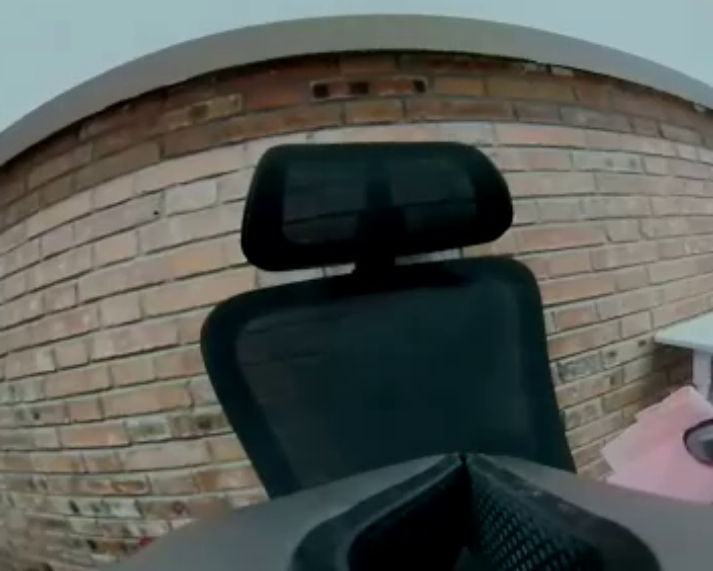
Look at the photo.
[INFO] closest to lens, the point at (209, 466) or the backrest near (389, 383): backrest near (389, 383)
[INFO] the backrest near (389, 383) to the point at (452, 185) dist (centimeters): 31
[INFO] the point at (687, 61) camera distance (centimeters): 46
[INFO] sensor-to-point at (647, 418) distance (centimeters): 15
